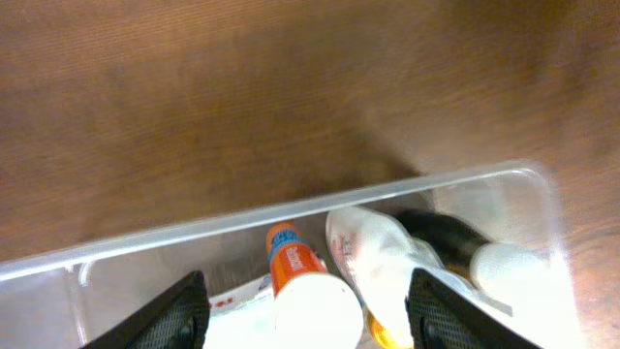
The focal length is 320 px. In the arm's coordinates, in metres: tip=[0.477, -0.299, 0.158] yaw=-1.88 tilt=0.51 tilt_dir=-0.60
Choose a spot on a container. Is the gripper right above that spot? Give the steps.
Container: pixel (74, 289)
Going straight down, the gripper lands at: (298, 265)
Error right in the image ≈ -0.150 m
Error up in the image ≈ -0.049 m
Image right, in the arm's axes = (cos(yaw), sin(yaw)) = (cos(-1.88), sin(-1.88)) = (-0.304, -0.953)
Image up, in the arm's axes = (-sin(yaw), cos(yaw)) = (0.953, -0.304)
Move = error right * image right + error up * image up = -0.150 * (-0.304, -0.953) + (-0.049) * (0.953, -0.304) = (-0.001, 0.158) m
Target = tip + move = (0.477, -0.299) + (-0.001, 0.158) = (0.476, -0.141) m
Distance to move = sqrt((-0.001)^2 + 0.158^2) = 0.158 m
Lined up (within 0.02 m)? 0.158 >= 0.02, so no
